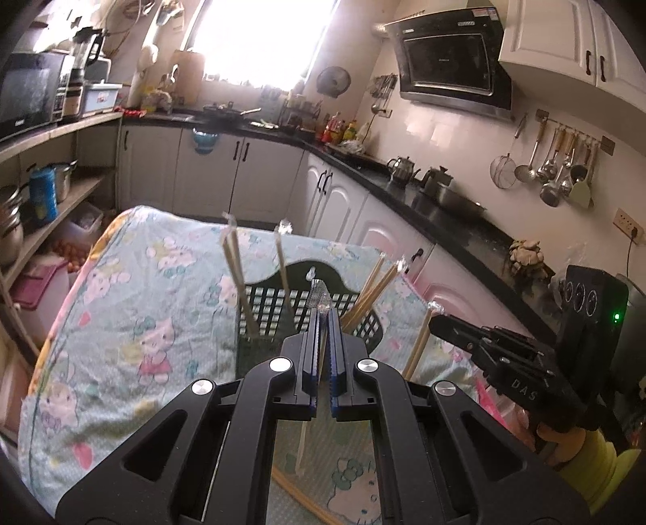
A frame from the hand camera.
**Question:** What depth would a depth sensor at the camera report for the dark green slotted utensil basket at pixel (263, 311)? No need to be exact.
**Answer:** 12 inches

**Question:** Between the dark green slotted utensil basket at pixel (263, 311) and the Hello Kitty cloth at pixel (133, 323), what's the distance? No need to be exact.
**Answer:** 8 inches

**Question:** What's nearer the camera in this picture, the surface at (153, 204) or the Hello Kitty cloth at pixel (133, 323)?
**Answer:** the Hello Kitty cloth at pixel (133, 323)

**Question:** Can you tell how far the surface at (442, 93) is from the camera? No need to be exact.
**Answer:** 43 inches

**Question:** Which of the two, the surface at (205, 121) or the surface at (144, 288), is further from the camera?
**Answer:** the surface at (205, 121)

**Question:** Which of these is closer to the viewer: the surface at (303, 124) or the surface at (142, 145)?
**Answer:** the surface at (142, 145)

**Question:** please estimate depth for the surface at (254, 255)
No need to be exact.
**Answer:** 22 inches

